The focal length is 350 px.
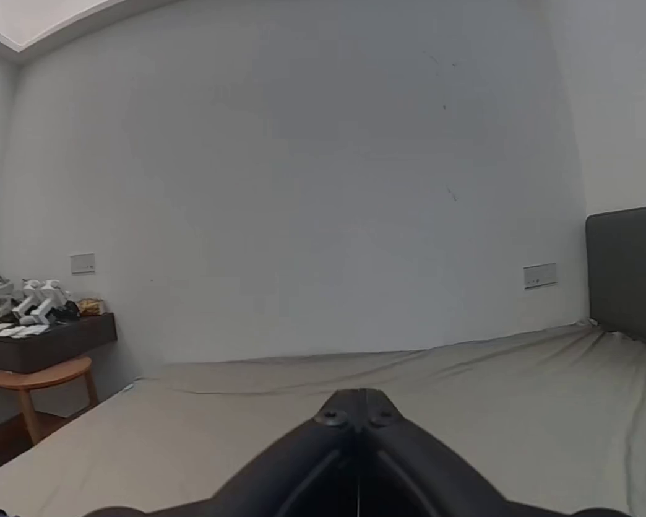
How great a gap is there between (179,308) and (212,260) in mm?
276

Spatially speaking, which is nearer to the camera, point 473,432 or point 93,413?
point 473,432

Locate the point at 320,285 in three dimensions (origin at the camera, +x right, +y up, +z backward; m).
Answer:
(-0.010, -0.110, -1.455)

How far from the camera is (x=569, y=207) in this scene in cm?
134.1

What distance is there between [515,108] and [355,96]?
29.26 inches

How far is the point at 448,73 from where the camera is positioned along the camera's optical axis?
54.02 inches

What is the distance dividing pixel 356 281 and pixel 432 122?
0.76 m

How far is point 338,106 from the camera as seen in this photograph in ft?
4.67

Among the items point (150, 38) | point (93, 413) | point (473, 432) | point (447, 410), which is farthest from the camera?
point (150, 38)

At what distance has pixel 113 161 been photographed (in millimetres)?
1525

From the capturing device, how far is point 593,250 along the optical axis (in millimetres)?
1247

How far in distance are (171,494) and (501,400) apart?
861 millimetres

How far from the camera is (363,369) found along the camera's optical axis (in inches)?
49.64

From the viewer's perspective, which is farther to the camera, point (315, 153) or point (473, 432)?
point (315, 153)

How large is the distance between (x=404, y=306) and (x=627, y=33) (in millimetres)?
1463

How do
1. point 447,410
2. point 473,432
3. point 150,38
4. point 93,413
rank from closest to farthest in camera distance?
point 473,432 < point 447,410 < point 93,413 < point 150,38

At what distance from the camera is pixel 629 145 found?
96.5 cm

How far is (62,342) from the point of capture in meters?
1.18

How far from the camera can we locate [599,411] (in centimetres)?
64.2

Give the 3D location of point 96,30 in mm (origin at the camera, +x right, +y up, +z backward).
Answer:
(-1379, 1302, -1514)

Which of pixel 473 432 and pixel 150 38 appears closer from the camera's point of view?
pixel 473 432

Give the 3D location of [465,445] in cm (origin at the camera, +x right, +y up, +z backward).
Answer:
(31.2, -43.3, -68.8)

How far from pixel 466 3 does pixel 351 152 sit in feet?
3.32
